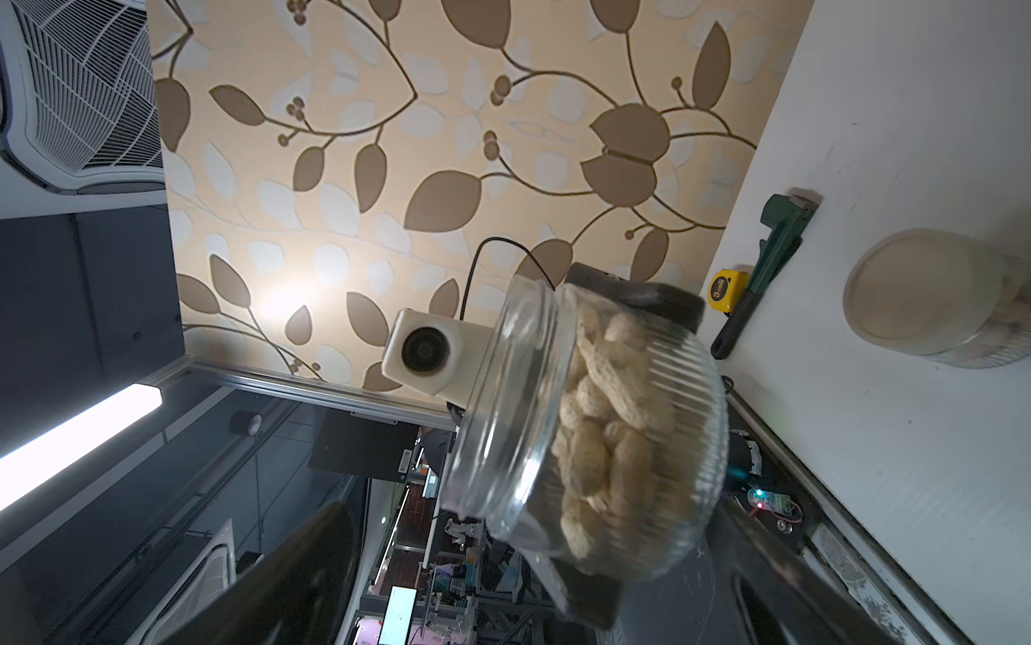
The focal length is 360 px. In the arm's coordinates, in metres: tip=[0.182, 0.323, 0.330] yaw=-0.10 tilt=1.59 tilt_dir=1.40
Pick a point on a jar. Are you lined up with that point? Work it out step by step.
Jar: at (545, 471)
Going straight down, the gripper lands: right of the picture
Gap right in the picture: about 0.017 m (as if seen from straight overhead; perspective puts the point's pixel left of the landing spot)
Gap up in the picture: about 0.000 m
Picture right, in the arm's axes = (cos(yaw), sin(yaw)) = (cos(-0.10), sin(-0.10)) = (0.995, -0.100)
Picture up, in the arm's axes = (-sin(yaw), cos(yaw)) = (0.100, 0.995)
Move = gap right * picture right + gap up * picture up = 0.017 * (0.995, -0.100) + 0.000 * (0.100, 0.995) = (0.017, -0.002) m
Target = tip + move = (0.182, 0.323) + (0.017, -0.002) = (0.199, 0.321) m
Distance to move = sqrt(0.017^2 + (-0.002)^2) = 0.017 m
Lined up (within 0.02 m)? 0.017 < 0.02, so yes
